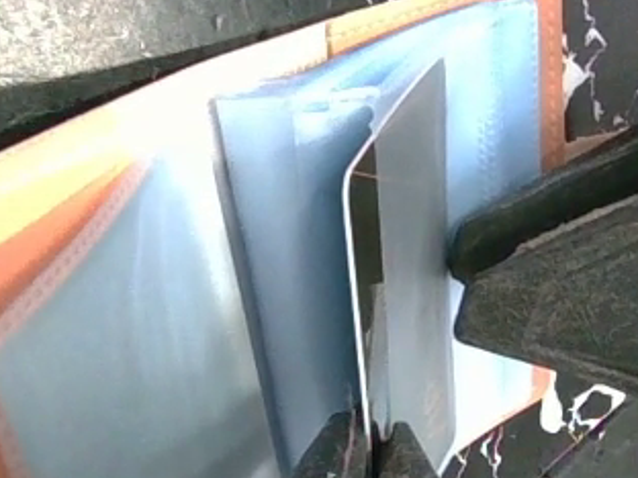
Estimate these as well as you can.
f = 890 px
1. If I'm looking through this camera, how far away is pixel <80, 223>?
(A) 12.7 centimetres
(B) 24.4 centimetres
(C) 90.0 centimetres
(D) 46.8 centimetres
(A)
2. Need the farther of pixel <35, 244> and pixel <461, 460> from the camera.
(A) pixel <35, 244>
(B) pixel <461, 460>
(B)
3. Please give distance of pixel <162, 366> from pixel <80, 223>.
2.5 centimetres
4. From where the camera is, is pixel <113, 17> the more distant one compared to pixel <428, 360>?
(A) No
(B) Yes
(A)
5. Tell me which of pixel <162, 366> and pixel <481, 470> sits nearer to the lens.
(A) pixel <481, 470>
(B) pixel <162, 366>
(B)
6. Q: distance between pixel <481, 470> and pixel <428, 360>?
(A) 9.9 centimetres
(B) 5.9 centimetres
(B)
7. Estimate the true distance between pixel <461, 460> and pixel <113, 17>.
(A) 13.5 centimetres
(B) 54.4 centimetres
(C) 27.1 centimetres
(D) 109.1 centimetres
(A)
